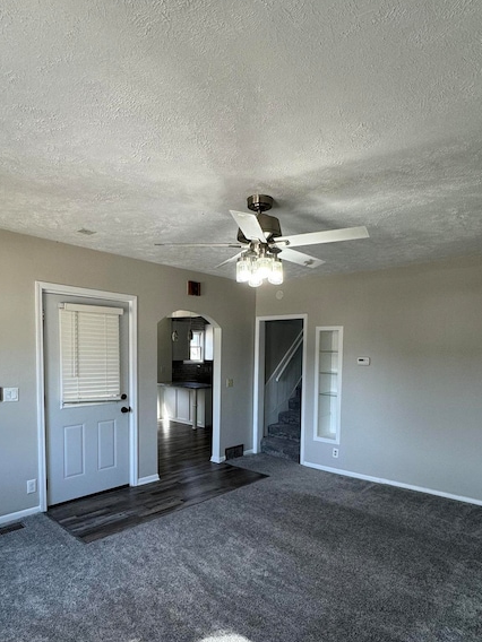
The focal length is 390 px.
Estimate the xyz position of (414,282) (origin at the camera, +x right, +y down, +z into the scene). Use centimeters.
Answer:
(207, -41, 490)

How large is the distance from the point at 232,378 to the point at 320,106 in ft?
14.6

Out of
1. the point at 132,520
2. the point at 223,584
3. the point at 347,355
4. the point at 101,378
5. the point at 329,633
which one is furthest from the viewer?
the point at 347,355

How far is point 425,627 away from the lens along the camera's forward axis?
2.19 meters

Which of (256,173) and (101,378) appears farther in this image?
(101,378)

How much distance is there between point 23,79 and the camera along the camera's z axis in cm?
169

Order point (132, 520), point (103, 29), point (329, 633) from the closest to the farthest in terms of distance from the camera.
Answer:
point (103, 29) < point (329, 633) < point (132, 520)

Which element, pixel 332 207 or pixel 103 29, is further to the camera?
pixel 332 207

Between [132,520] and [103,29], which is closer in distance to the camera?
[103,29]

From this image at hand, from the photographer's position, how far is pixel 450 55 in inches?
61.9

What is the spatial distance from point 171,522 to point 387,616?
204 centimetres

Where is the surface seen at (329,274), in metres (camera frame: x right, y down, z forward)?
(1.19, -0.57, 5.50)

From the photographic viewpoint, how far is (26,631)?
2.04 meters

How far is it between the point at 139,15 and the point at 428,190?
205cm

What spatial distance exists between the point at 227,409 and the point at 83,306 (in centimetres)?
265

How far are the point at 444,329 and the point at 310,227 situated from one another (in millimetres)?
2267

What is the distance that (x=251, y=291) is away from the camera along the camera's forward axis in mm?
6302

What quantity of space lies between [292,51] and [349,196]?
1385mm

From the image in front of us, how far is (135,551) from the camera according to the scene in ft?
9.85

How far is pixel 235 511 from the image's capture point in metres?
3.86

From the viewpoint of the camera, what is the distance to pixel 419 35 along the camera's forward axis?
1488 millimetres

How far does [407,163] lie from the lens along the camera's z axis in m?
2.38

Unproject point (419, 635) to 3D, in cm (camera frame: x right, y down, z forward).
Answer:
(106, 188, 212)
